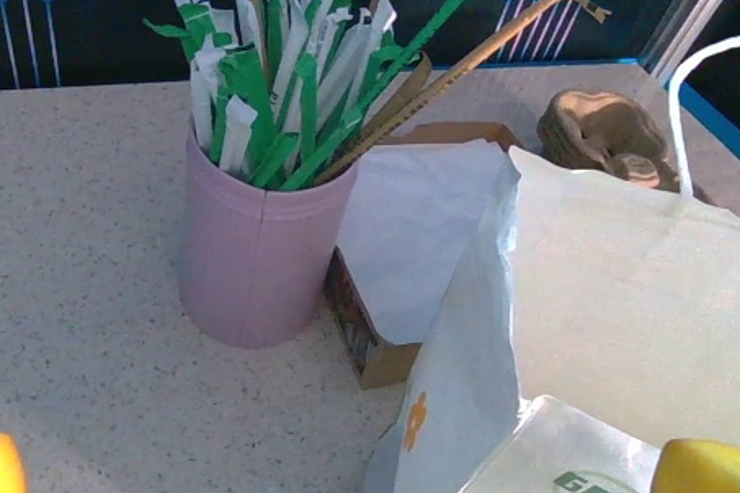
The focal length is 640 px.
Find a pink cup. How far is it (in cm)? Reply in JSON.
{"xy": [258, 247], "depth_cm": 37.1}
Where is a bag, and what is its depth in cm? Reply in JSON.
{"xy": [665, 320], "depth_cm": 26.8}
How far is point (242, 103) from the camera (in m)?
0.279
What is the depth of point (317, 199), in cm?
35.4
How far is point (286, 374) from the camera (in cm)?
44.4
